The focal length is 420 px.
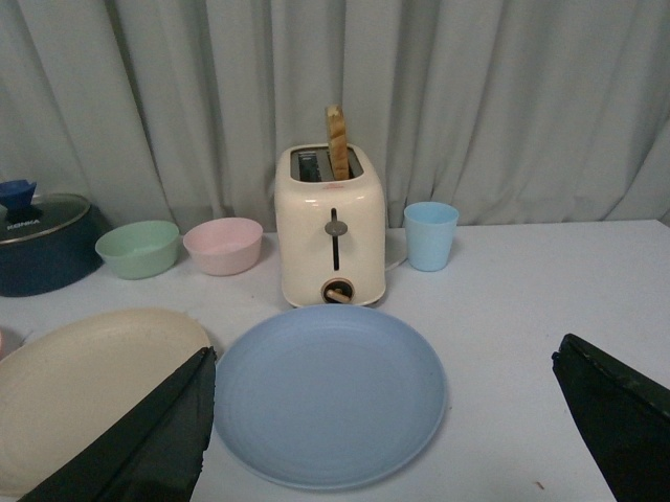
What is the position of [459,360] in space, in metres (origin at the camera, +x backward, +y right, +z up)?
(-0.459, 0.136, -0.115)

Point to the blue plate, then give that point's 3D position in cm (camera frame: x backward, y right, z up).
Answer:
(331, 392), at (-41.8, -0.4, -13.7)

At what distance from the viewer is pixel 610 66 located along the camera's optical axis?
580 millimetres

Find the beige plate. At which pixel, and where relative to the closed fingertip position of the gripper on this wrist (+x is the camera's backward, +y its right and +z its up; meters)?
[84,386], offset (-0.334, -0.272, -0.115)

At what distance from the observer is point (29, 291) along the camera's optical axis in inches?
23.12

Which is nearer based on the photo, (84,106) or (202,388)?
(202,388)

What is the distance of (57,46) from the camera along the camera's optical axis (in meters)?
0.536

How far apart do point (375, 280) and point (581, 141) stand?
413 mm

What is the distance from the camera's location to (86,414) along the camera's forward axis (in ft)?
1.323

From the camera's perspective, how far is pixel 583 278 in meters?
0.590

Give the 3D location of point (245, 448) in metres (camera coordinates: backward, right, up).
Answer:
(-0.361, -0.079, -0.167)

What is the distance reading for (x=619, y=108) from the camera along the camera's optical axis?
24.26 inches

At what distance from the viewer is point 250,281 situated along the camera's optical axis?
605mm

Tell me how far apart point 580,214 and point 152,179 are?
727mm

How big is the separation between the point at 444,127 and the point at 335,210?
270mm

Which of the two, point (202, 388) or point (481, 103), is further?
point (481, 103)

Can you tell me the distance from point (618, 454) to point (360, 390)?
356 mm

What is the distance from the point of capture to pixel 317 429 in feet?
1.256

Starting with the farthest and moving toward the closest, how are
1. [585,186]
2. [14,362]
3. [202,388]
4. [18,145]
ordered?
[585,186] > [18,145] > [14,362] > [202,388]
